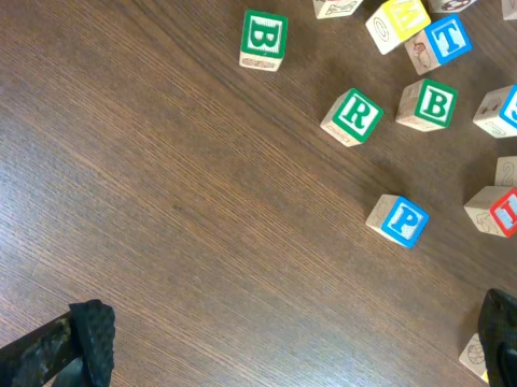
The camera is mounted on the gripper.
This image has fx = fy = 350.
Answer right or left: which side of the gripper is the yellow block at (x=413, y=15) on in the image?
Right
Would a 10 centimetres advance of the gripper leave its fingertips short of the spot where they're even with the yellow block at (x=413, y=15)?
Yes
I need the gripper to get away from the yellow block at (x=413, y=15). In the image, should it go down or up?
Down
